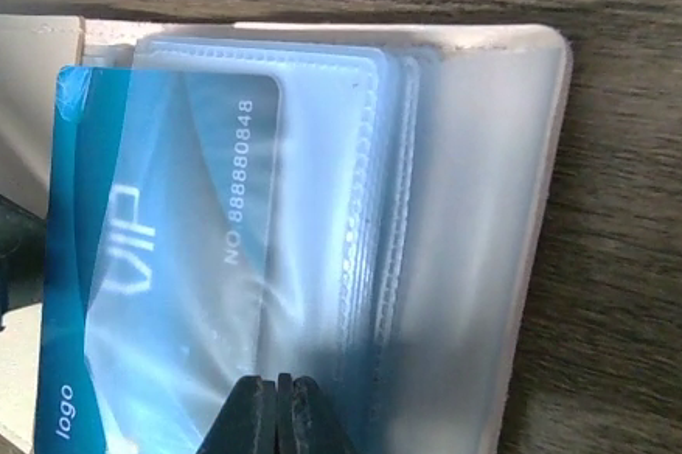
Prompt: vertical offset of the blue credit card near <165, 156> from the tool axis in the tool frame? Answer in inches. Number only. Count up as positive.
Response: 1.3

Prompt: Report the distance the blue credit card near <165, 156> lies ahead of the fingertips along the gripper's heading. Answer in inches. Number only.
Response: 1.1

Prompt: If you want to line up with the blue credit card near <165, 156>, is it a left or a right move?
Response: left

